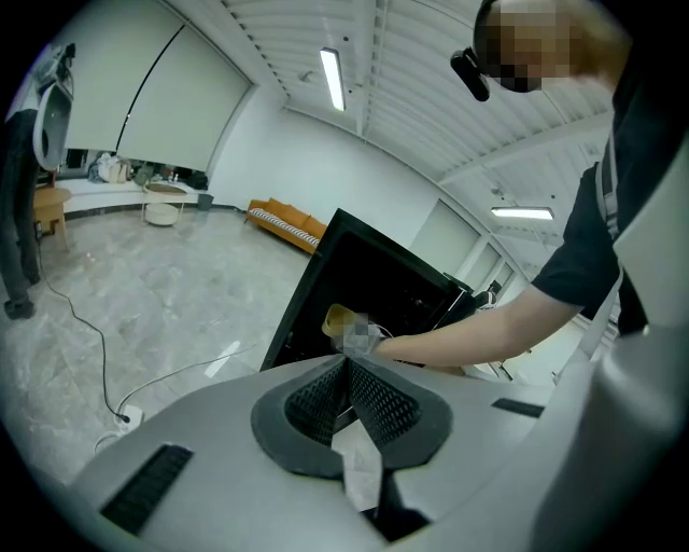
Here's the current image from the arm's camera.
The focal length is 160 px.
[request] Could you estimate how far the surface at x=457, y=232 is from the camera?
[reply] Its depth is about 3.59 metres.
[request] how far away is the surface at x=299, y=127 from the camera in this shot
[reply] I'd estimate 2.87 metres.
[request] Checking: how far is the surface at x=457, y=232 from the surface at x=454, y=228?
[reply] About 0.13 metres.
[request] How far are the surface at x=367, y=125 and the surface at x=225, y=239 from each other?
[reply] They're about 3.42 metres apart.
